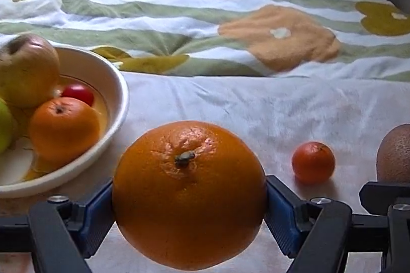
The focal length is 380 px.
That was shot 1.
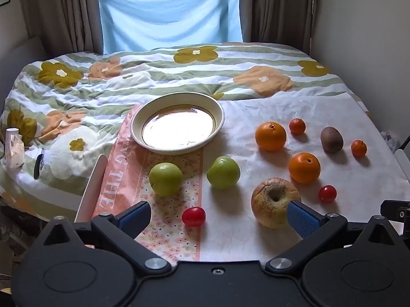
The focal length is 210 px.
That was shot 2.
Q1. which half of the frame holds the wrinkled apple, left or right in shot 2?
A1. right

